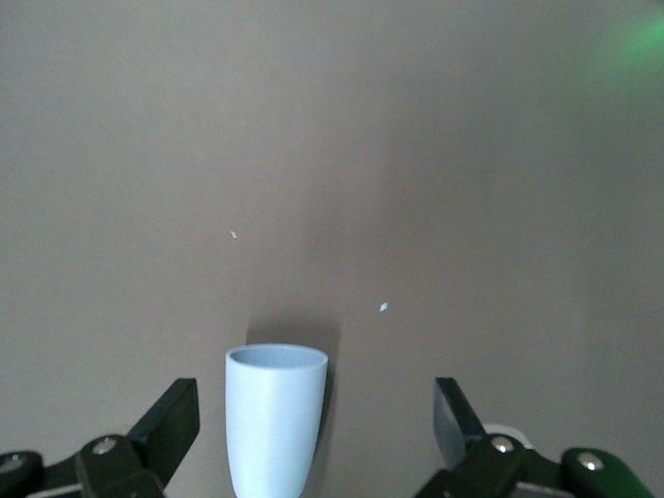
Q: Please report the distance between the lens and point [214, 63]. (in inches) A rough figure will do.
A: 15
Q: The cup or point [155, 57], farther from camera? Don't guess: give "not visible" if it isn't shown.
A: point [155, 57]
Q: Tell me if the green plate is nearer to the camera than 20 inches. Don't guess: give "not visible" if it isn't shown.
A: not visible
